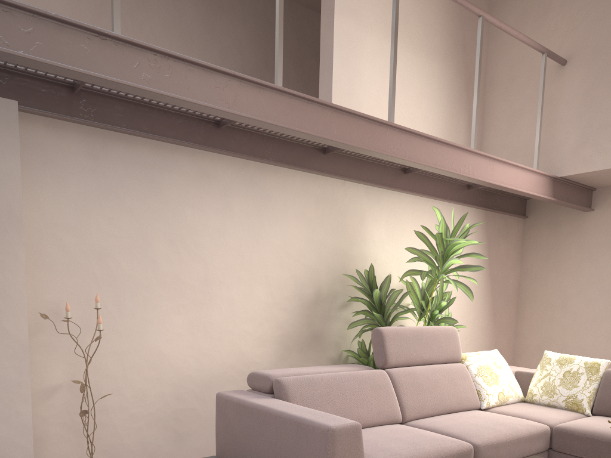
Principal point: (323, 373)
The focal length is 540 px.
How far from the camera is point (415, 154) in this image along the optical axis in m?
3.63

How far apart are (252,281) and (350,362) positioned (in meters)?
1.13

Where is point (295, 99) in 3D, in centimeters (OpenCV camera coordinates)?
(-16, -152, 300)

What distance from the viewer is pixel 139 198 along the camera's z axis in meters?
3.22

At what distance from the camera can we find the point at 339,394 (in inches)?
118

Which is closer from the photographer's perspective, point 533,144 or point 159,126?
point 159,126

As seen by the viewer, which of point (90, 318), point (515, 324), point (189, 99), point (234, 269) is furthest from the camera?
point (515, 324)

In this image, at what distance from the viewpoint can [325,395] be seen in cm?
293

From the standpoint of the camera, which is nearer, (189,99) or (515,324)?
(189,99)

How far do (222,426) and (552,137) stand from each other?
12.9ft

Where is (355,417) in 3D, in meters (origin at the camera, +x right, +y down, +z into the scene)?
(0.18, 0.25, 3.00)

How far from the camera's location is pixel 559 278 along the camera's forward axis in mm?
5492

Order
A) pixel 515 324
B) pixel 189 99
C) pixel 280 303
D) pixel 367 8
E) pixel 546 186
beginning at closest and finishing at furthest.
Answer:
1. pixel 189 99
2. pixel 280 303
3. pixel 367 8
4. pixel 546 186
5. pixel 515 324

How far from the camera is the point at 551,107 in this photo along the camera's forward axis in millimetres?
4759

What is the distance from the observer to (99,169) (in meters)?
3.07

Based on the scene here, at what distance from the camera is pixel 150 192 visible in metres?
3.26

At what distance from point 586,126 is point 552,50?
799 mm

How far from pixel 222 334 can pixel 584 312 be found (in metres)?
3.66

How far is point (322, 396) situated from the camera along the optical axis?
2917 millimetres

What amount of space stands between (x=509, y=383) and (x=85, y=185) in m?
3.04

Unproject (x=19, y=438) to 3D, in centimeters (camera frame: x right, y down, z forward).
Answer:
(-158, 34, 281)

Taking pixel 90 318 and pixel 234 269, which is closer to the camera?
pixel 90 318

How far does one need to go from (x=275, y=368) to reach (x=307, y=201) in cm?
125
